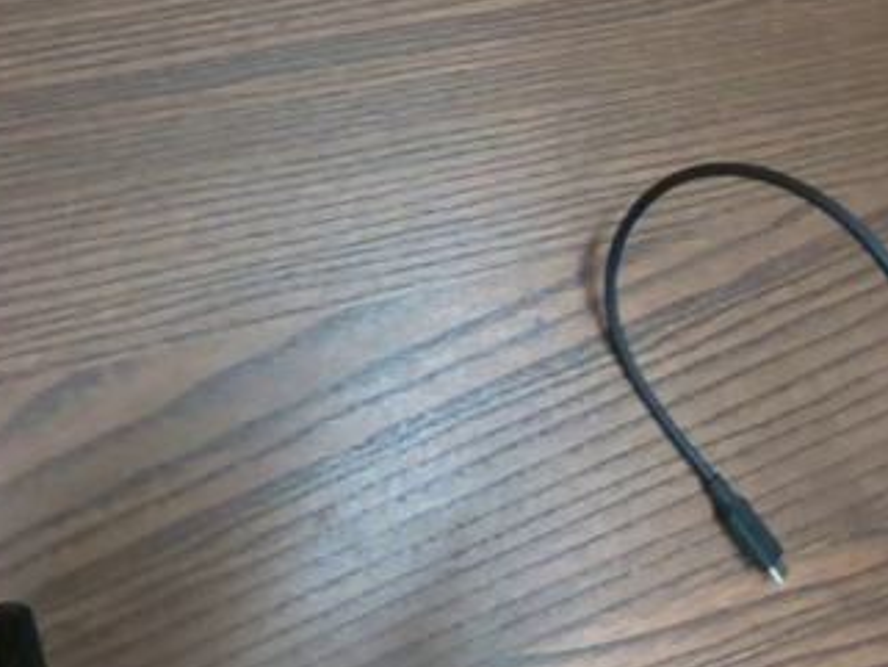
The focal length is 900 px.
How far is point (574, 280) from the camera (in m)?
0.311
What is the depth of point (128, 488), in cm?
26.8
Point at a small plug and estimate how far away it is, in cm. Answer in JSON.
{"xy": [756, 546], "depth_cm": 30.6}
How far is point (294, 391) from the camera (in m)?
0.283
